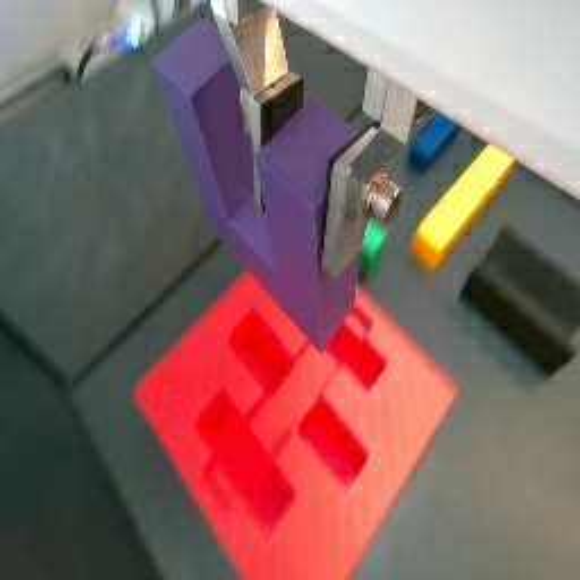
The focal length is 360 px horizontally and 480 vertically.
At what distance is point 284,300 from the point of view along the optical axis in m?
0.21

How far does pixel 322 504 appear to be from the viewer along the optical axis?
31.2 centimetres

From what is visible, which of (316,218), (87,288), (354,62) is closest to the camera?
(316,218)

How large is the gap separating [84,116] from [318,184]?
1.218 feet

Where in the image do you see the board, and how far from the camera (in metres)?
[284,411], 0.356 metres

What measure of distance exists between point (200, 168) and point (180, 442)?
0.21 metres

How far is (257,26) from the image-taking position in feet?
0.41

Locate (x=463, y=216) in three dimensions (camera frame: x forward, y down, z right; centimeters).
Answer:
(46.1, -7.5, 23.6)

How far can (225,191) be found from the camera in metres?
0.20

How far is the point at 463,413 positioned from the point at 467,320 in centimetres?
9.3

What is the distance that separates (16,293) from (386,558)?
438 mm

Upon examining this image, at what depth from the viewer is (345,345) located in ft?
1.29

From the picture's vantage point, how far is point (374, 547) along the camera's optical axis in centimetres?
34.3

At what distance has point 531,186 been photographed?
527 millimetres

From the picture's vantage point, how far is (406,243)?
49.1cm

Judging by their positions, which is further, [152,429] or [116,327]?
[116,327]

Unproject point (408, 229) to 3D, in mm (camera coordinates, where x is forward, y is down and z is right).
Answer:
(501, -67, 178)

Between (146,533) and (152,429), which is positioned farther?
(152,429)
